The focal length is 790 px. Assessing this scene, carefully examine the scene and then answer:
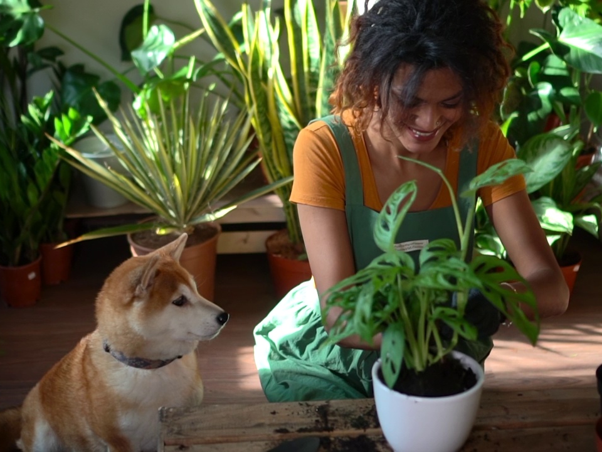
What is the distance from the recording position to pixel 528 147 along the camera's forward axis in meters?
2.40

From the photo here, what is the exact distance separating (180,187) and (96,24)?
85 centimetres

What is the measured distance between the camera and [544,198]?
8.31 feet

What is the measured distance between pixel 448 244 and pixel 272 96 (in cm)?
165

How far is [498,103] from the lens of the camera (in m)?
1.46

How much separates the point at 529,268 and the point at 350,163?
369 mm

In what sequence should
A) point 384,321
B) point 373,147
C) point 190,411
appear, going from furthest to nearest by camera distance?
point 373,147 → point 190,411 → point 384,321

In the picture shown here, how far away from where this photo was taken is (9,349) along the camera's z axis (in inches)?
95.6

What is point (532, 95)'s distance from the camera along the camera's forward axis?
8.36 ft

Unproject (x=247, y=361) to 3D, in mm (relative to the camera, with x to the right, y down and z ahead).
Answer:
(-163, 412, 2393)

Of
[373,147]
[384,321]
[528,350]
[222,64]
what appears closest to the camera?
[384,321]

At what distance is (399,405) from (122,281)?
30.9 inches

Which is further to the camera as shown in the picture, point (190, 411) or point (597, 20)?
point (597, 20)

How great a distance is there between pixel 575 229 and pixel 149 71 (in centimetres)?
186

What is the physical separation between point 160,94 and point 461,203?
4.19 feet

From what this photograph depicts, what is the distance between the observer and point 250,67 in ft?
8.02

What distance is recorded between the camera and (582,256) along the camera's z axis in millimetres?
3033

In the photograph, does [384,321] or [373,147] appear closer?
[384,321]

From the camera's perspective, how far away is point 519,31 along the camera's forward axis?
3.11 meters

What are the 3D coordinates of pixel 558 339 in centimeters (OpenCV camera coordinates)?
(82, 36, 250)

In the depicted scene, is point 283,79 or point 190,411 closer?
point 190,411

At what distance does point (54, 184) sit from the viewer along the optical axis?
9.14 ft

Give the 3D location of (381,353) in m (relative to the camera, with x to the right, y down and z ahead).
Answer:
(0.09, 0.15, 0.90)
